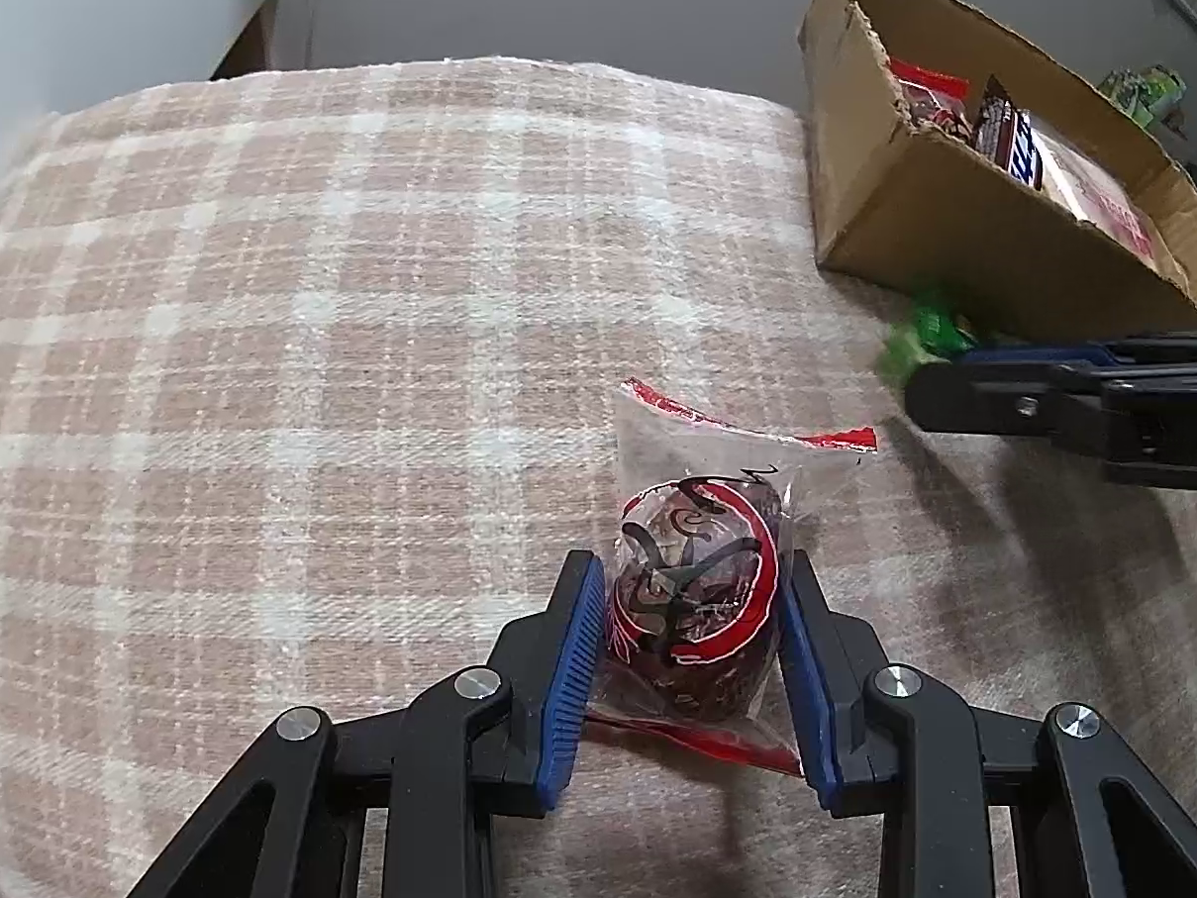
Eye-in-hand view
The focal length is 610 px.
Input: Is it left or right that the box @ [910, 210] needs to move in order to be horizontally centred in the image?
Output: left
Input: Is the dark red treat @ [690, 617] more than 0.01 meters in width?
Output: yes
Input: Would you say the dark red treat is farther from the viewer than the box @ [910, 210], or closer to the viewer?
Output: closer
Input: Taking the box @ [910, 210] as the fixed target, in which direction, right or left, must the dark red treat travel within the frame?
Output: right
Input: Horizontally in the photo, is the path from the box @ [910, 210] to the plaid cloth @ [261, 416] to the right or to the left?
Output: left
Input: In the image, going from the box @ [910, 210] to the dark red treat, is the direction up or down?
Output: down
